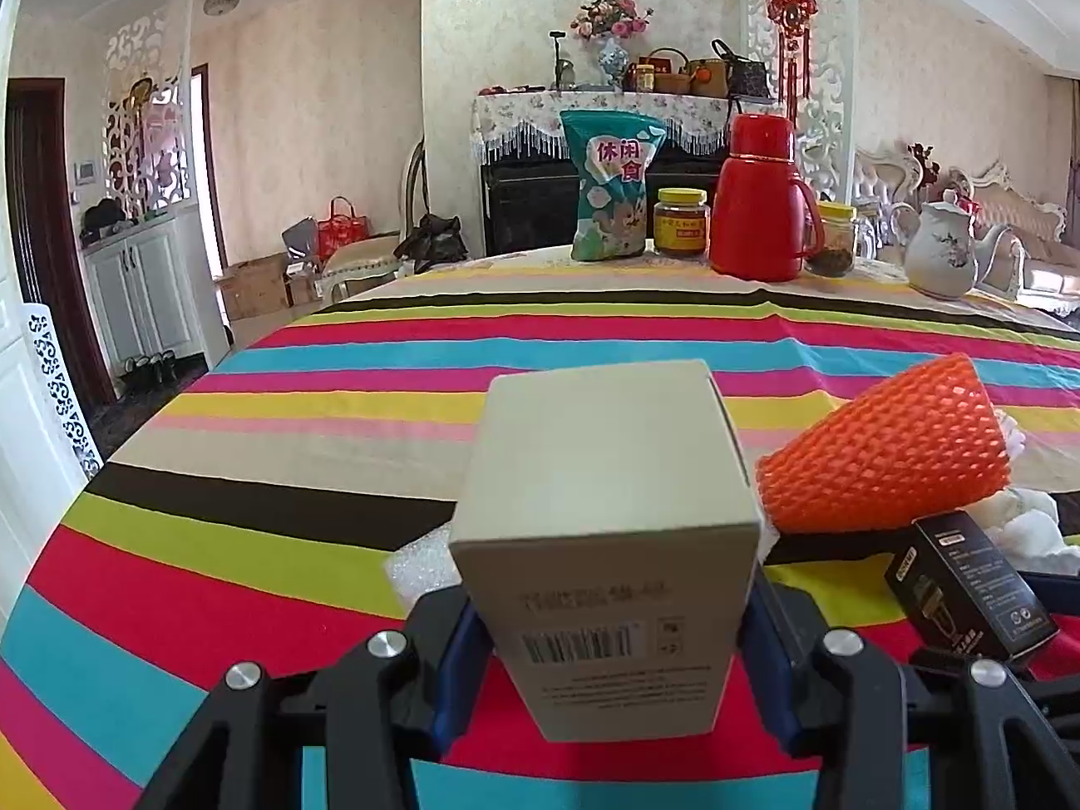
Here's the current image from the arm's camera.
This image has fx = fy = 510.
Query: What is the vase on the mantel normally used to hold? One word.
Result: Flowers
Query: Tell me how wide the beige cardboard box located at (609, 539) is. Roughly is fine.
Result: 5 centimeters
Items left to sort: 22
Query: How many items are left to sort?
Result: 22 items
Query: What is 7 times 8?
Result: 56
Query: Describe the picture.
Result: A gripper holds a pale box over a table with a striped cloth, with various containers and packages on it and a furnished room behind.
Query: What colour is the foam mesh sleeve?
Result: Bright orange
